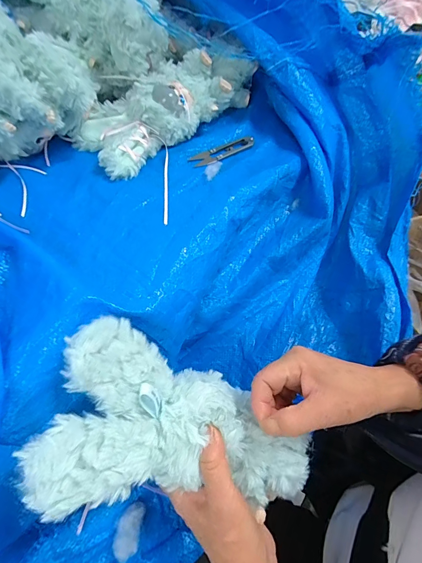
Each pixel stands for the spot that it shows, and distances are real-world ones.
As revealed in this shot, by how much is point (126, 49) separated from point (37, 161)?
0.179 m

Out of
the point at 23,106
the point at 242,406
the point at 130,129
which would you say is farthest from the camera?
the point at 130,129

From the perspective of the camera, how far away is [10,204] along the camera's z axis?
1.168 ft

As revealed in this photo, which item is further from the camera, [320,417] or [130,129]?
[130,129]

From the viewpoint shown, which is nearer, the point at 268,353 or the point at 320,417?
the point at 320,417

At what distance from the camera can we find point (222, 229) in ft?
1.171

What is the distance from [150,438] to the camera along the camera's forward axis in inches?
9.57

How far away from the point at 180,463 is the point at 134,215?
252 mm

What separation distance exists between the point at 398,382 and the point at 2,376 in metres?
0.312

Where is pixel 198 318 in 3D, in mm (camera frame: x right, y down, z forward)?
(-16, 47, 404)

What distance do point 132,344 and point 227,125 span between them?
375mm

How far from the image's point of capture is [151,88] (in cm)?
41.0

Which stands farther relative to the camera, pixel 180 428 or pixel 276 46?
pixel 276 46

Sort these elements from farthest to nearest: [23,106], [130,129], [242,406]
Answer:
1. [130,129]
2. [23,106]
3. [242,406]

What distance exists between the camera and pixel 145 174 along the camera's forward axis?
1.331 feet

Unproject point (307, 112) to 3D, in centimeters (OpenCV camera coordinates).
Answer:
(13.1, -23.1, 43.2)

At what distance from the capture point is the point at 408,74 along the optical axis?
39.9 cm

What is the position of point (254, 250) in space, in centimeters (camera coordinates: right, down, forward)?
(5.9, -4.1, 42.7)

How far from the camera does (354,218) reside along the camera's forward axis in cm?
49.2

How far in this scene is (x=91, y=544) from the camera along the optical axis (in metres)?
0.277

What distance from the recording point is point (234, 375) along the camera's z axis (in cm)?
43.2

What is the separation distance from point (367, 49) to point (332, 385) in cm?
44.8

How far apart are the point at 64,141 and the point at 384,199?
1.547 feet
